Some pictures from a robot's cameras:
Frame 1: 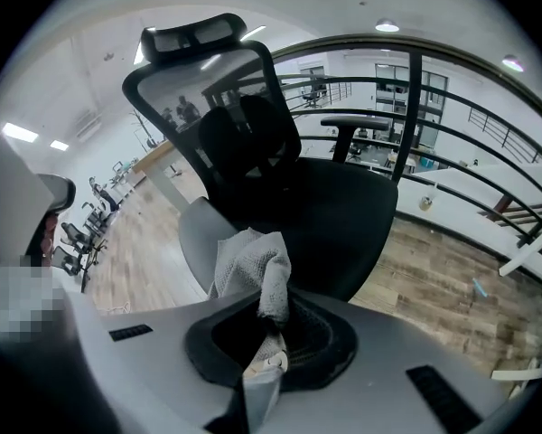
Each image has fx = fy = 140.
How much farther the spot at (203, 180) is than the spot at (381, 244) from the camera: 8.7 centimeters.
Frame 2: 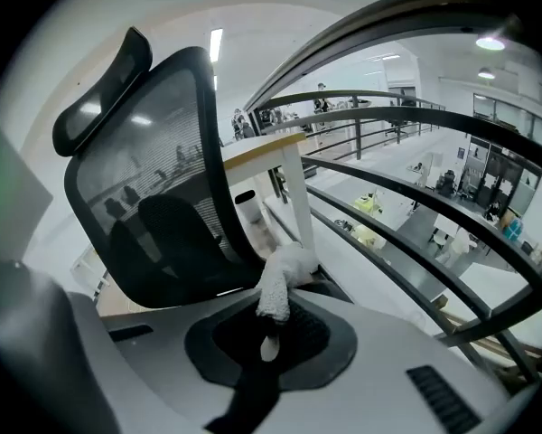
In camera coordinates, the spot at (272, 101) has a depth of 90.6 centimeters.
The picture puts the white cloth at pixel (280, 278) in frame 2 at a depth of 9.5 centimeters.
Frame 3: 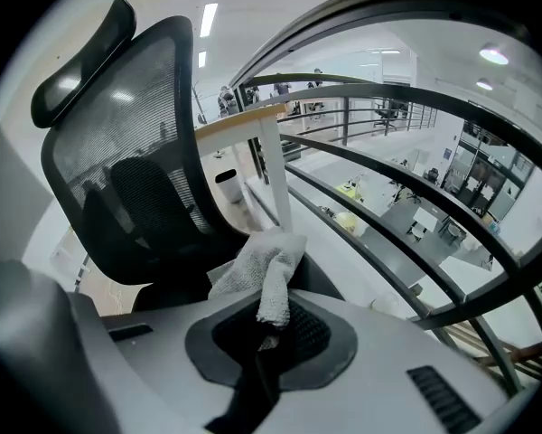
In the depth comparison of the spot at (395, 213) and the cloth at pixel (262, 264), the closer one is the cloth at pixel (262, 264).
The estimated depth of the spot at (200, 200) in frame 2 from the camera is 22.5 centimeters.
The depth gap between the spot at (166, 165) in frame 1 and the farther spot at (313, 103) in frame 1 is 229.3 centimeters.
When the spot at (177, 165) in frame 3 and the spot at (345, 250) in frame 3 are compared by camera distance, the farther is the spot at (345, 250) in frame 3.
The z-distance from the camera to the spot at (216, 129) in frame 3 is 29.9 centimeters.
